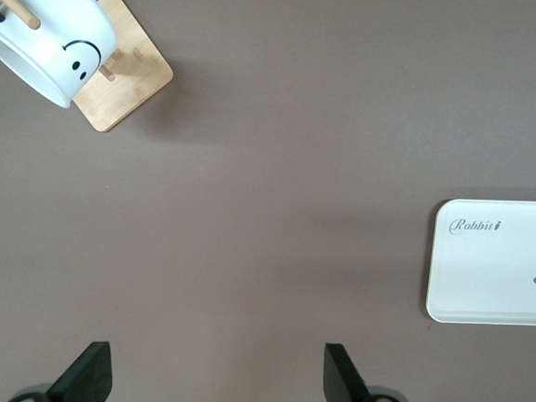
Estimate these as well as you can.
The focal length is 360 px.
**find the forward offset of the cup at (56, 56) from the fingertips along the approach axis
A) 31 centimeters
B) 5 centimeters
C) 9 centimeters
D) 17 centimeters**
D)

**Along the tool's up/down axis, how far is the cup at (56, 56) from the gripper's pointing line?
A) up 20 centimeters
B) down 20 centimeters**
A)

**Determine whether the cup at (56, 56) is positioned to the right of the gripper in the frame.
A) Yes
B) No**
B)

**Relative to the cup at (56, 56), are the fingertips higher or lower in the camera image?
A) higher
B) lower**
B)

